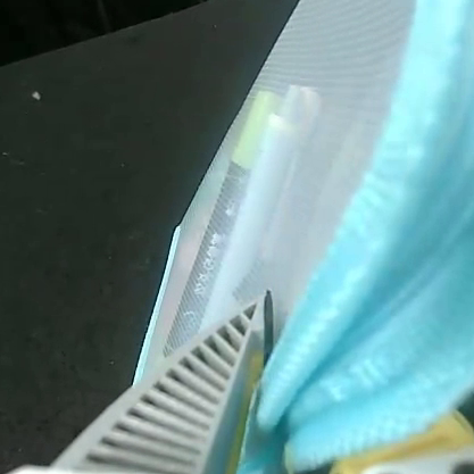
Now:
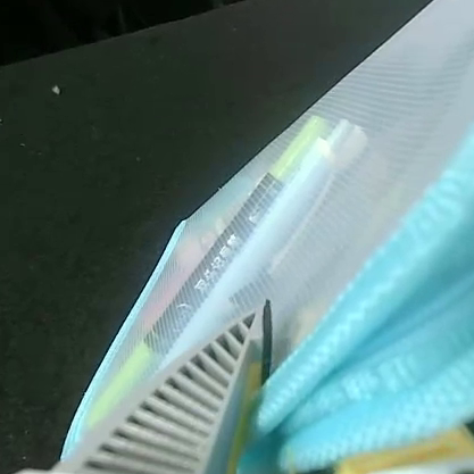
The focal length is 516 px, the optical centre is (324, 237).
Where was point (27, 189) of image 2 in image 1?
[12, 200]
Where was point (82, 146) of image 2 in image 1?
[65, 153]
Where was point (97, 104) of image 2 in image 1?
[79, 109]
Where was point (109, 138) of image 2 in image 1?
[93, 144]
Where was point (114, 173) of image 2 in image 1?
[99, 180]
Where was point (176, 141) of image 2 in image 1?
[161, 146]
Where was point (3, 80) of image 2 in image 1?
out of view
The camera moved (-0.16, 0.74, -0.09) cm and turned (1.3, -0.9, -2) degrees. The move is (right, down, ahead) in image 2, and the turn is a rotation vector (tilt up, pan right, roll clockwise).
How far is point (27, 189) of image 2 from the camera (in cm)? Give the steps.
Match in image 1: (12, 200)
Lens distortion: small
With the camera's turn undone = (12, 200) rotated by (-1.3, 0.9, 2) degrees = (25, 201)
Disparity in y = 201 - 189 = 12 px
Pixels from centre = 201 - 237 = -36 px
Depth = (focal length × move down - pixels from centre × move ahead) / disparity = (516 × 0.74 - (-36) × (-0.09)) / 12 = (381.84 - 3.24) / 12 = 378.6 / 12 = 31.6 cm
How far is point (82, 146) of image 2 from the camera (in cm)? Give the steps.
Match in image 1: (65, 153)
Lens distortion: small
With the camera's turn undone = (65, 153) rotated by (-1.3, 0.9, 2) degrees = (79, 157)
Disparity in y = 157 - 146 = 11 px
Pixels from centre = 157 - 237 = -80 px
Depth = (focal length × move down - pixels from centre × move ahead) / disparity = (516 × 0.74 - (-80) × (-0.09)) / 11 = (381.84 - 7.2) / 11 = 374.64 / 11 = 34.1 cm
